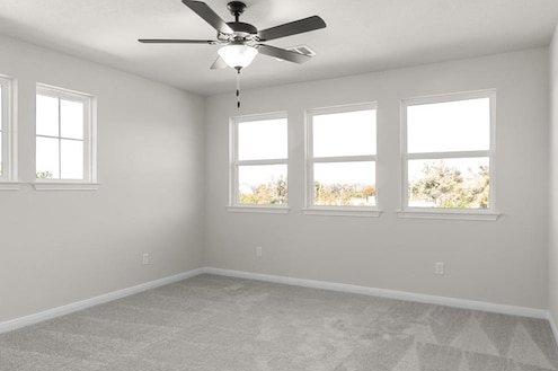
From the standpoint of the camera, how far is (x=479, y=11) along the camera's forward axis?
3124 mm

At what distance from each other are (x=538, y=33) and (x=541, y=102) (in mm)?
709

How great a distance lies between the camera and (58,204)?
3.99 meters

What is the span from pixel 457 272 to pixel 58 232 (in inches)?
159

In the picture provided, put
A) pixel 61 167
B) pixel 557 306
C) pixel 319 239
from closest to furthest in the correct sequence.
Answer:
pixel 557 306, pixel 61 167, pixel 319 239

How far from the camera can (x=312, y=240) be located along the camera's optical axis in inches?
203

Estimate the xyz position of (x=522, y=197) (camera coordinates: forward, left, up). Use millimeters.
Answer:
(4049, -2358, -120)

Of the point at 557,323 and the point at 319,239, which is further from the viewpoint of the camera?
the point at 319,239

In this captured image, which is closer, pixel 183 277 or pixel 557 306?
pixel 557 306

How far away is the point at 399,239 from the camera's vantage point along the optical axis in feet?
15.2

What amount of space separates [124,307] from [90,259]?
0.62 metres

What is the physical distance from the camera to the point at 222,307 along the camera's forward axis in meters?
4.24

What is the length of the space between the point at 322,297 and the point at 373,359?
5.57 ft

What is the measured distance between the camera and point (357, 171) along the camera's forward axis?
4.97m

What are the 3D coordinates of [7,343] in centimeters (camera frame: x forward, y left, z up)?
(321, 214, -124)

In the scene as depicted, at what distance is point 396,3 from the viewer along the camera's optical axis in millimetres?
2980

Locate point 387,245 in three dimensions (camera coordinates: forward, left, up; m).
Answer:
(4.68, -1.22, -0.67)

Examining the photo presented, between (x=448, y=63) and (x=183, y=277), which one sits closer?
(x=448, y=63)

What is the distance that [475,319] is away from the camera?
12.7ft

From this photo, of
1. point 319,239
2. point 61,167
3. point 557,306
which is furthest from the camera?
point 319,239

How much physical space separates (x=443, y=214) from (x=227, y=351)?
266cm

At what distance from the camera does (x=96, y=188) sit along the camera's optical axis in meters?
4.37

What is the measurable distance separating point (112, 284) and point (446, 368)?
3454 mm
